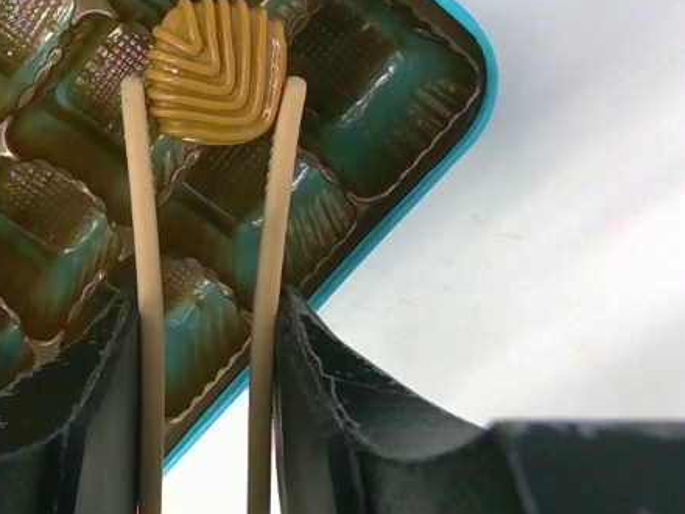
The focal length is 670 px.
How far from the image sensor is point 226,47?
0.121 m

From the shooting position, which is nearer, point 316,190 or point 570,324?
point 316,190

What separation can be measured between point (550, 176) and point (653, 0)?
0.060m

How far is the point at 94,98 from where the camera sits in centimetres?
16.3

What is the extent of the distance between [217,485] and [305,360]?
0.635 feet

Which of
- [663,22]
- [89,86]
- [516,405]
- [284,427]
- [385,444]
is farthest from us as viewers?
[516,405]

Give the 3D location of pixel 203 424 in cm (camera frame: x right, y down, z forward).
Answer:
(-4.0, 4.7, 18.8)

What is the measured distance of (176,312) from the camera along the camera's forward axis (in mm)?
191

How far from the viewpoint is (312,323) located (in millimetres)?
118

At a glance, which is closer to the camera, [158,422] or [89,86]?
[158,422]

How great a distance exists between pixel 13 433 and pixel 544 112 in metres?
0.202

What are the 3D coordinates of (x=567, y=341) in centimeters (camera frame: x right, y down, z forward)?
(8.1, 3.1, 27.2)

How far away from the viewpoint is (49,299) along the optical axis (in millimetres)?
181

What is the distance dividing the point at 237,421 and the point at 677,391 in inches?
6.79

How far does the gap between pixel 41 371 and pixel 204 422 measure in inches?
4.00

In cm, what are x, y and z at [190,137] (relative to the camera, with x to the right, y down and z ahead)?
(-3.0, -2.3, 12.7)

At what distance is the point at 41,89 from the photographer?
152mm

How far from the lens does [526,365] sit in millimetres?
273

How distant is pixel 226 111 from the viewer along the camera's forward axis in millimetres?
125

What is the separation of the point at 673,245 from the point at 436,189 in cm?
9.0

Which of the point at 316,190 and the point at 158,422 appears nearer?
the point at 158,422

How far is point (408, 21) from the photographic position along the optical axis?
16.3 centimetres

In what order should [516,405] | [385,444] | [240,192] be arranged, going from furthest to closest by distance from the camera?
[516,405]
[240,192]
[385,444]
